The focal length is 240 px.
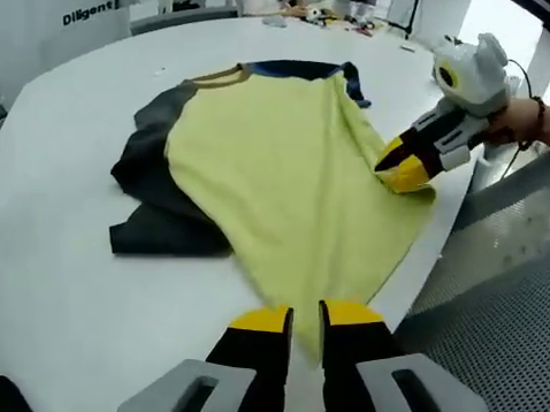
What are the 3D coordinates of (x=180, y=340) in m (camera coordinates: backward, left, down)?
(-0.148, 0.070, 0.097)

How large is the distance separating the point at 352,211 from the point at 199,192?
0.151 metres

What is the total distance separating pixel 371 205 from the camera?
0.797ft

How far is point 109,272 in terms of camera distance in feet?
0.559

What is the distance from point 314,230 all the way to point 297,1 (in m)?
1.666

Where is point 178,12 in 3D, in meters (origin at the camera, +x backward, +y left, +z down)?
(-1.449, 0.858, -1.601)

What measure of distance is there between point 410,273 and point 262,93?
0.337 meters

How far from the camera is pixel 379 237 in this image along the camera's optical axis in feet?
0.717

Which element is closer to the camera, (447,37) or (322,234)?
(322,234)

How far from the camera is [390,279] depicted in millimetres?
193

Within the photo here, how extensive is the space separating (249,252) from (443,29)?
5991 mm

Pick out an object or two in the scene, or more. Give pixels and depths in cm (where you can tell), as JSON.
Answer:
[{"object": "dark grey sleeve", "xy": [151, 188], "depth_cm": 22.3}, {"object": "navy sleeve", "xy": [306, 69], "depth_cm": 42.8}, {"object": "white table", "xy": [70, 262]}, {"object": "yellow shirt", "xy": [277, 165], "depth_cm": 26.4}]

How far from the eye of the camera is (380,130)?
1.135ft

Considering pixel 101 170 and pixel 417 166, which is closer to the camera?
pixel 417 166

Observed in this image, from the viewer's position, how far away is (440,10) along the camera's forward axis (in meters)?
2.984

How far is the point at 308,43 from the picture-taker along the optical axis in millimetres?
669

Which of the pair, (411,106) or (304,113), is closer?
(304,113)

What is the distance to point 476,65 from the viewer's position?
13.3 centimetres
